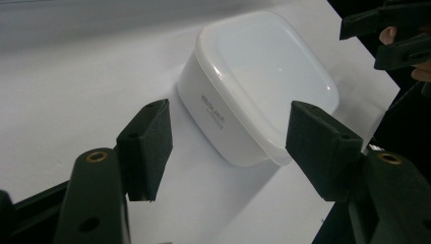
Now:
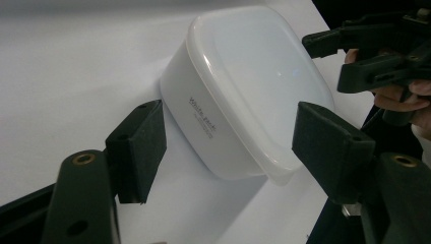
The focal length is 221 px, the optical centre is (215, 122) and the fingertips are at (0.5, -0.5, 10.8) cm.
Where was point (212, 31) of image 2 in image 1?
[217, 39]
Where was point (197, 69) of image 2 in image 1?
[206, 72]
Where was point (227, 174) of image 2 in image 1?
[238, 160]
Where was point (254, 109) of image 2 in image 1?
[257, 102]
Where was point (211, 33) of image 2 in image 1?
[217, 41]
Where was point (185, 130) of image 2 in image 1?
[199, 123]
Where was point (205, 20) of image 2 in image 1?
[211, 30]
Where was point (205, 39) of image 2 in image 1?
[211, 46]
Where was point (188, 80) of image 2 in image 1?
[200, 82]
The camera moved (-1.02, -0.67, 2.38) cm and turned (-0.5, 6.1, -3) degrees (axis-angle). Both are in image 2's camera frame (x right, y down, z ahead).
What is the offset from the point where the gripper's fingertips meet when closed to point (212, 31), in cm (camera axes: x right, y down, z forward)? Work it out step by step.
In image 1: (217, 39)
Lens distortion: small
With the camera's turn undone = (217, 39) rotated by (0.5, -6.1, 3) degrees = (198, 36)
Parallax in x = 198 − 212 = -14 px
Pixels from centre = 198 − 215 = -17 px
Depth = (focal length × move right − pixels from centre × move ahead) / parallax = (221 × (-1.02) − (-17) × 2.38) / (-14) = (-225.42 − (-40.46)) / (-14) = -184.96 / (-14) = 13.2 cm
Right of the camera = (x − centre x) × depth / focal length = (212 − 215) × 13.2 / 221 = -0.2 cm
Down from the camera = (y − centre y) × depth / focal length = (31 − 122) × 13.2 / 221 = -5.4 cm
From the fingertips = (right, down, depth) − fingertips = (-0.2, -5.4, 13.2) − (0.5, -0.5, 10.8) = (-0.7, -4.9, 2.4) cm
Between the fingers? no
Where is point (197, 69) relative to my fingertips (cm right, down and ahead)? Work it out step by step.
In image 1: (206, 72)
Lens distortion: small
With the camera's turn undone = (206, 72) rotated by (0.5, -6.1, 3) degrees = (185, 68)
Parallax in x = 185 − 197 = -12 px
Pixels from centre = 185 − 215 = -30 px
Depth = (focal length × move right − pixels from centre × move ahead) / parallax = (221 × (-1.02) − (-30) × 2.38) / (-12) = (-225.42 − (-71.4)) / (-12) = -154.02 / (-12) = 12.8 cm
Right of the camera = (x − centre x) × depth / focal length = (197 − 215) × 12.8 / 221 = -1.0 cm
Down from the camera = (y − centre y) × depth / focal length = (69 − 122) × 12.8 / 221 = -3.1 cm
From the fingertips = (right, down, depth) − fingertips = (-1.0, -3.1, 12.8) − (0.5, -0.5, 10.8) = (-1.5, -2.6, 2.0) cm
Between the fingers? no
